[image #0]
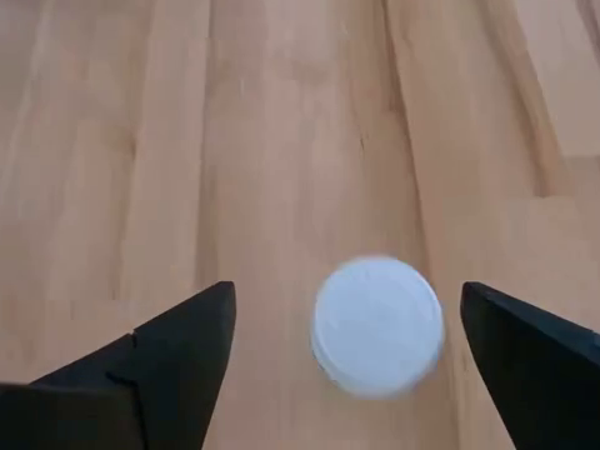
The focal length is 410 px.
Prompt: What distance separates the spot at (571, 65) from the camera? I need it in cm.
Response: 27.3 centimetres

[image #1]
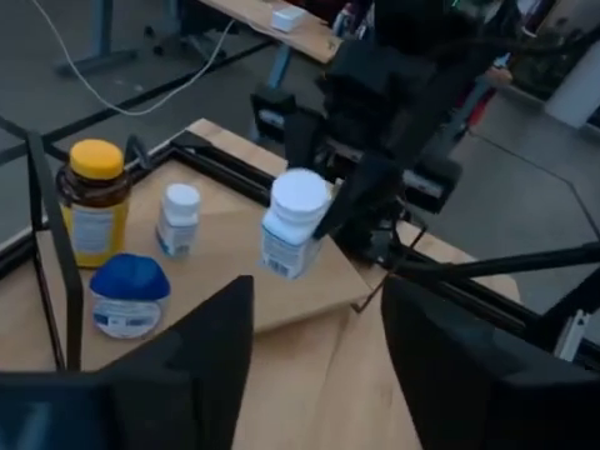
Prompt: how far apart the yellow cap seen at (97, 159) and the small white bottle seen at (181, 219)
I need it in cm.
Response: 11.4 centimetres

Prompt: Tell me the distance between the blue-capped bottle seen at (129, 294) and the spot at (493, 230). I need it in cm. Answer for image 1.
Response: 298.6 centimetres

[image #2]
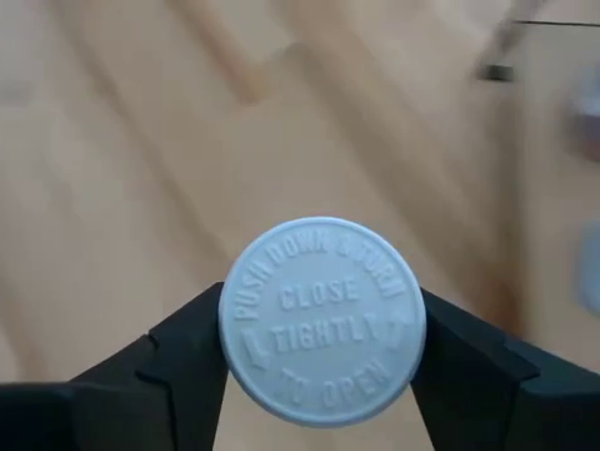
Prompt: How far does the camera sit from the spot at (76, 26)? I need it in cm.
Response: 30.4 centimetres

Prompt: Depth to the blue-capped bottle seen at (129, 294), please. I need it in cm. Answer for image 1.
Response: 35.1 centimetres

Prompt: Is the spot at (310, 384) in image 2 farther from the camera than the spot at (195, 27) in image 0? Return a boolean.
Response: False

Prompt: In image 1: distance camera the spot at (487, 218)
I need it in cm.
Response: 303.4 centimetres

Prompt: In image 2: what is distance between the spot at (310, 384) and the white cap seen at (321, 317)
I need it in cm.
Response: 1.4 centimetres

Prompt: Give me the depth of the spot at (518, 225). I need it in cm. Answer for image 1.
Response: 311.6 centimetres

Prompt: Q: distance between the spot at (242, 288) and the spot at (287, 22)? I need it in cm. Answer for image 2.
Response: 27.2 centimetres

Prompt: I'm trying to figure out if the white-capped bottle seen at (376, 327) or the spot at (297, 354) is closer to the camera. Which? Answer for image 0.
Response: The white-capped bottle seen at (376, 327)

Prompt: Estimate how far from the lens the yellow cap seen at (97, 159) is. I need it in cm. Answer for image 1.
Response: 38.5 centimetres

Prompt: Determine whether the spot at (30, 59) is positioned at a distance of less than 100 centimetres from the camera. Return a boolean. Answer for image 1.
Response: False

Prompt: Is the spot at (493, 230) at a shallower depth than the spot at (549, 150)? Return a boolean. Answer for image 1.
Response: True

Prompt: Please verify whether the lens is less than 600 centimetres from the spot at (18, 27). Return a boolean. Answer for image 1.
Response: True

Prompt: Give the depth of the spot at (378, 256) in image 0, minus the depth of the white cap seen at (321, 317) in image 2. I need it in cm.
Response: 15.1 centimetres

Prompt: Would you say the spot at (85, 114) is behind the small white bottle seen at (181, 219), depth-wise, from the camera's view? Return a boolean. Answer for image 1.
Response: True

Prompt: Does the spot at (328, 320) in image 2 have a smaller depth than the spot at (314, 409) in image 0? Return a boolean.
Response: True

